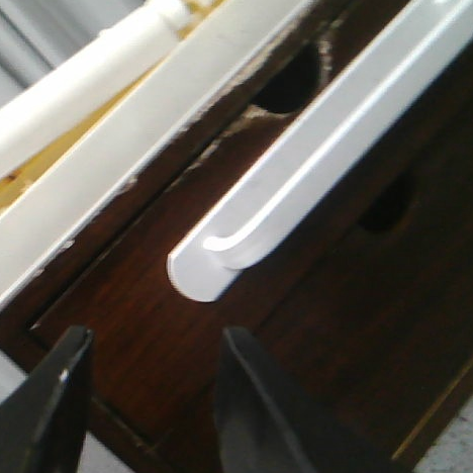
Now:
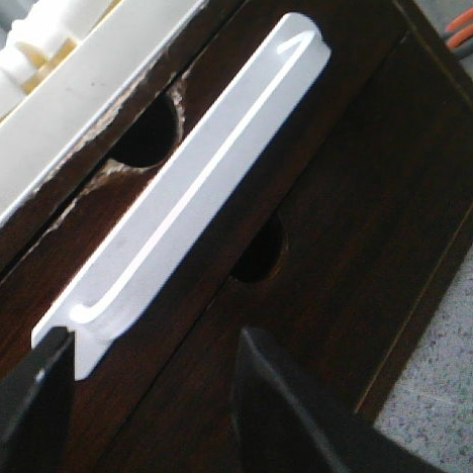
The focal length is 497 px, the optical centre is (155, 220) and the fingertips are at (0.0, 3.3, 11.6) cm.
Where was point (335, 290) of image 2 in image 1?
[462, 248]
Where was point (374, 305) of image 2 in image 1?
out of view
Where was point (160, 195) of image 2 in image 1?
[299, 141]
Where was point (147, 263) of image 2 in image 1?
[284, 202]
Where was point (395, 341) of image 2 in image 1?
out of view
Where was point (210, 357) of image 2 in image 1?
[328, 298]
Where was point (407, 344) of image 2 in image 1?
out of view
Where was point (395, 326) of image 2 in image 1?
out of view
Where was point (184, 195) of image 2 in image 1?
[324, 141]
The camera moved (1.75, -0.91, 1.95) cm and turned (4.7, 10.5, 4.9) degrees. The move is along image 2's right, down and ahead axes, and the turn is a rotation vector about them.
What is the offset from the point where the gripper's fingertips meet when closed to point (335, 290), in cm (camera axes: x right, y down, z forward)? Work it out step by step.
In image 1: (462, 248)
Lens distortion: small, but the point shifts too little to triangulate reliably
Depth by eye ≈ 25.9 cm
Right of the camera = (x - centre x) · depth / focal length = (335 - 155) · 25.9 / 497 = 9.4 cm
Down from the camera = (y - centre y) · depth / focal length = (290 - 220) · 25.9 / 497 = 3.6 cm
From the fingertips = (right, down, depth) - fingertips = (9.4, 3.6, 25.9) - (0.0, 3.3, 11.6) = (9.4, 0.3, 14.3) cm
Between the fingers? no
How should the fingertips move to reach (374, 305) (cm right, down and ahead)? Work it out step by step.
In image 1: out of view, so can't triangulate
Depth by eye ≈ 26.7 cm
Right of the camera = (x - centre x) · depth / focal length = (374 - 155) · 26.7 / 497 = 11.8 cm
Down from the camera = (y - centre y) · depth / focal length = (305 - 220) · 26.7 / 497 = 4.6 cm
From the fingertips = (right, down, depth) - fingertips = (11.8, 4.6, 26.7) - (0.0, 3.3, 11.6) = (11.8, 1.3, 15.1) cm
Between the fingers? no
